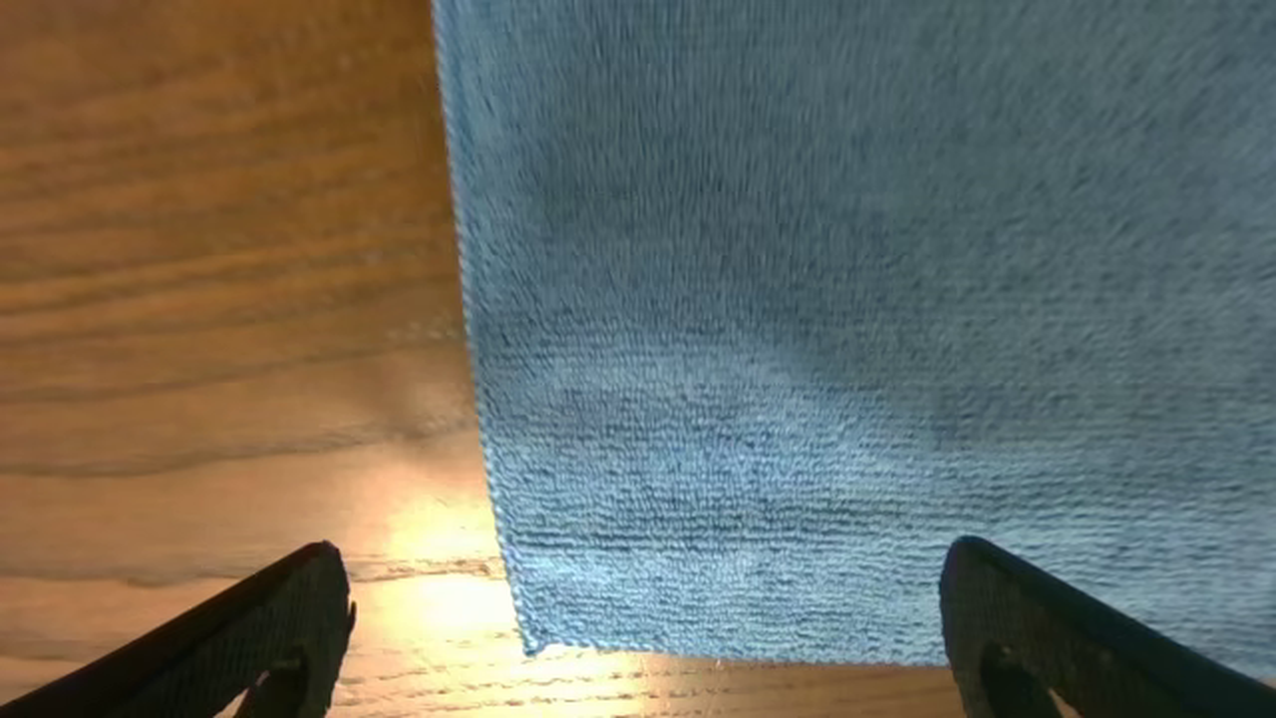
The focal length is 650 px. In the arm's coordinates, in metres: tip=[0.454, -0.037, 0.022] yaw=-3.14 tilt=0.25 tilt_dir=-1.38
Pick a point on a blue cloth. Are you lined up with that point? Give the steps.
Blue cloth: pixel (870, 230)
Where the gripper would land: (640, 507)
Offset right in the image ≈ 0.039 m
Offset up in the image ≈ 0.053 m
Image right, in the arm's axes = (cos(yaw), sin(yaw)) = (cos(-3.14), sin(-3.14)) = (-1.000, -0.002)
Image up, in the arm's axes = (-sin(yaw), cos(yaw)) = (0.002, -1.000)
Move = offset right × image right + offset up × image up = 0.039 × (-1.000, -0.002) + 0.053 × (0.002, -1.000) = (-0.039, -0.053) m
New position = tip + move = (0.454, -0.037) + (-0.039, -0.053) = (0.415, -0.090) m
Distance to move = √((-0.039)² + (-0.053)²) = 0.066 m
Lined up (within 0.02 m)? 0.066 ≥ 0.02, so no
